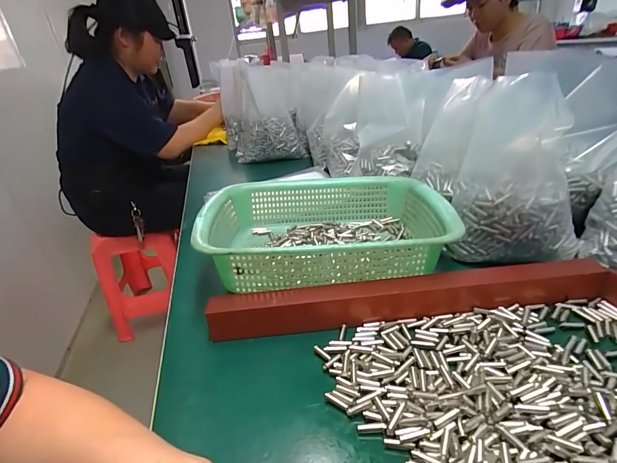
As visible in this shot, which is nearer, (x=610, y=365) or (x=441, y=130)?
(x=610, y=365)

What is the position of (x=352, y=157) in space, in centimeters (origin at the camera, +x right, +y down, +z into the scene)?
(8.9, -14.9, 70.9)

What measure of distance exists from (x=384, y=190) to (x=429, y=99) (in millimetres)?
165

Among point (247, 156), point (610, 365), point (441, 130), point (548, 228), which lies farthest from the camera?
point (247, 156)

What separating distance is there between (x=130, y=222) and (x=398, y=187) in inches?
41.81

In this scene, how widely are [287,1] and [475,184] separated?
130.4 cm

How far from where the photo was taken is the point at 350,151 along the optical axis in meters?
0.709

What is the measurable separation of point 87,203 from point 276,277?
1.135 meters

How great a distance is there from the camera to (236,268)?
14.66 inches

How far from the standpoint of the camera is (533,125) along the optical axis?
0.385 meters

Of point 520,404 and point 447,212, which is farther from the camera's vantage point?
point 447,212

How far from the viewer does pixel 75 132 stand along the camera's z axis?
1107 millimetres

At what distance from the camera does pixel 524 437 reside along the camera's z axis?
237mm

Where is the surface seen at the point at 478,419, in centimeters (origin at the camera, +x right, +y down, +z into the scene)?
(12.1, 13.4, 25.0)

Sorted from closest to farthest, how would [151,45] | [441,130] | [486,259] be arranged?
[486,259]
[441,130]
[151,45]

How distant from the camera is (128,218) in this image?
1.254 m

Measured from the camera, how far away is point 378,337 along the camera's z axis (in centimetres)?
33.8

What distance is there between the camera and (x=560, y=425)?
24.1 centimetres

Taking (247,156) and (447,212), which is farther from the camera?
(247,156)

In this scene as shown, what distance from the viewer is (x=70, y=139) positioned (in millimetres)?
1119

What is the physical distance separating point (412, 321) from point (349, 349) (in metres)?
0.075

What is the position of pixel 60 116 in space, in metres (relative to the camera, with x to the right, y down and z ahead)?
(-0.767, -0.358, 1.089)

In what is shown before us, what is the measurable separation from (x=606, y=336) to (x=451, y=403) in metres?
0.175
